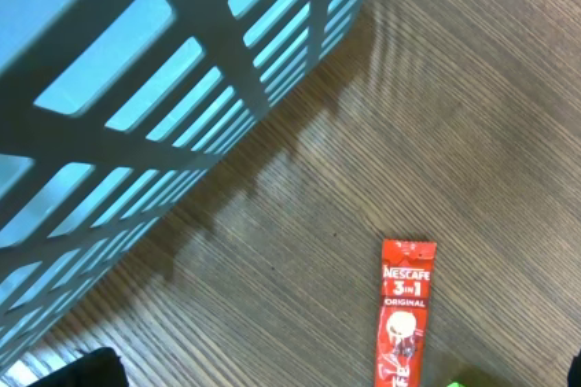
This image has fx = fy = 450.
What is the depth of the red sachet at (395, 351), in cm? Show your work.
Real size ≈ 3.0 cm
Edges: (376, 349), (423, 354)
Size in the image = √((423 − 376)² + (354 − 349)²) = 47 px
Distance from the camera = focal length × real size ÷ size in the image = 450 × 3.0 ÷ 47 = 28.7 cm
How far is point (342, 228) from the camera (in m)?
0.29
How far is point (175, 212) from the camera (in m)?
0.29
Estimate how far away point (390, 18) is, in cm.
29.0
